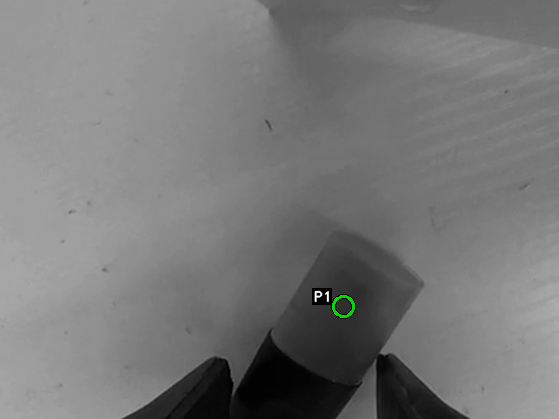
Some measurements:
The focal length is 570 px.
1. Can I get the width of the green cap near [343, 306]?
about 25 millimetres
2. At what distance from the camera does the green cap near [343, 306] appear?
about 130 millimetres
